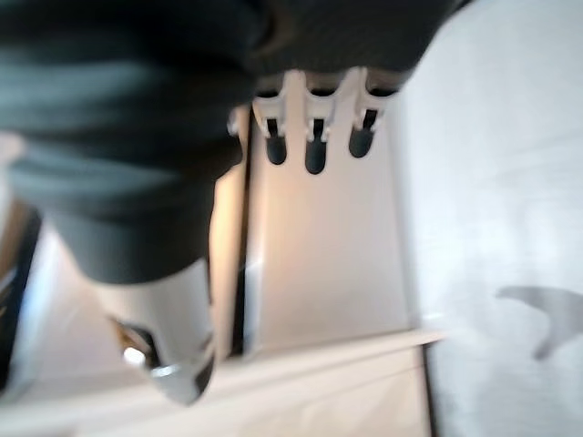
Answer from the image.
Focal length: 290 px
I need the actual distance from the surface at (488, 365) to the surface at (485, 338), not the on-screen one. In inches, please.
The segment joining the surface at (488, 365) and the surface at (485, 338) has a length of 2.4 inches.
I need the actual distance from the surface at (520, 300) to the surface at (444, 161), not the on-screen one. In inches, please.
The segment joining the surface at (520, 300) and the surface at (444, 161) has a length of 14.9 inches.
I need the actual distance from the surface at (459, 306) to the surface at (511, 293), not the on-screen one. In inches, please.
The segment joining the surface at (459, 306) and the surface at (511, 293) has a length of 4.6 inches.
